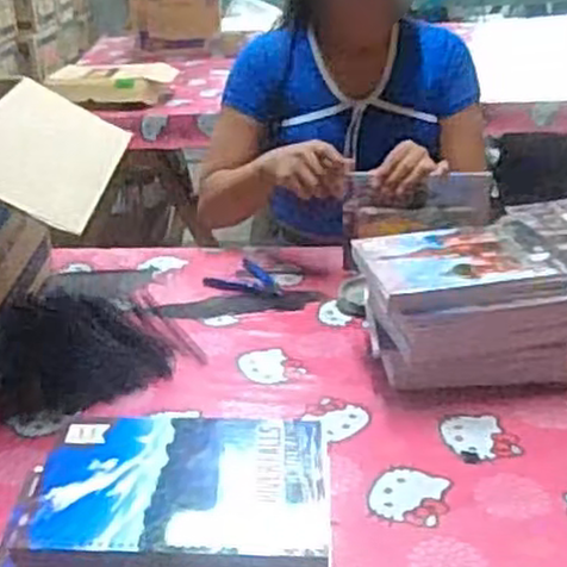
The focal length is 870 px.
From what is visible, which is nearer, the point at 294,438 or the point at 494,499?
the point at 294,438

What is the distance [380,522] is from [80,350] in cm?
45.6

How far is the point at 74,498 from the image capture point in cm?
59.0

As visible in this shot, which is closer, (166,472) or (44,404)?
(166,472)

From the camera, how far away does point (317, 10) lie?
1380mm

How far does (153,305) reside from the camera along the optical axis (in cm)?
123.3

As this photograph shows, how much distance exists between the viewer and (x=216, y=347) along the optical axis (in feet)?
3.663

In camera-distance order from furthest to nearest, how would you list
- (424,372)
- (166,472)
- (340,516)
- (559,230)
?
(559,230), (424,372), (340,516), (166,472)

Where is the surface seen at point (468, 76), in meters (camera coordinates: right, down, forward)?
(0.302, -0.340, 1.454)

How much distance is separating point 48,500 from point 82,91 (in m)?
1.860

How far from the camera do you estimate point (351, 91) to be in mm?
1416

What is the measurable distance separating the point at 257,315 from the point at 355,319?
0.134 meters

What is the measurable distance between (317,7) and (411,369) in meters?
0.670

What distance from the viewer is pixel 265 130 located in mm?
1459

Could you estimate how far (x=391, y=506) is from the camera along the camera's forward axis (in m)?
0.838

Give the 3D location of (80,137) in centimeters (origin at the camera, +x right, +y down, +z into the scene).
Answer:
(-27.1, -19.5, 114.2)

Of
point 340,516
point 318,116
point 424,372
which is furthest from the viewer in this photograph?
point 318,116

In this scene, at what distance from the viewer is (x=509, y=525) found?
817 millimetres

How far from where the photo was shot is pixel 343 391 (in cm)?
101.9

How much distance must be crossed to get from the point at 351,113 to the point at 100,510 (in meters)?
0.974

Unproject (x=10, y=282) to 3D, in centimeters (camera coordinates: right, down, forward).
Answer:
(-37.0, -0.1, 115.7)

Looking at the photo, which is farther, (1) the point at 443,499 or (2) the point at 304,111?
(2) the point at 304,111

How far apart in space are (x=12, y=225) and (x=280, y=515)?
2.329 feet
